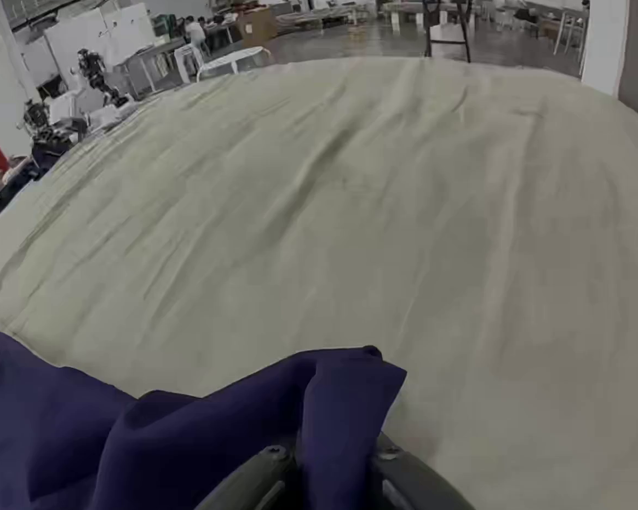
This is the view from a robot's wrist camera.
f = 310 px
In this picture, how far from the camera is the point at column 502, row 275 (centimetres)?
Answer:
15.4 cm
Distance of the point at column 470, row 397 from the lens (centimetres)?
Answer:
11.7 cm
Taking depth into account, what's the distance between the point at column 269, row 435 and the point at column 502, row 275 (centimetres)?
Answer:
14.5 cm
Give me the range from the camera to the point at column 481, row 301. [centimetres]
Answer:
14.7 cm
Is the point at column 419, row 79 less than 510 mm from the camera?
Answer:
yes
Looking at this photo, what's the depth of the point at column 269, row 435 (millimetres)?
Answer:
108 mm
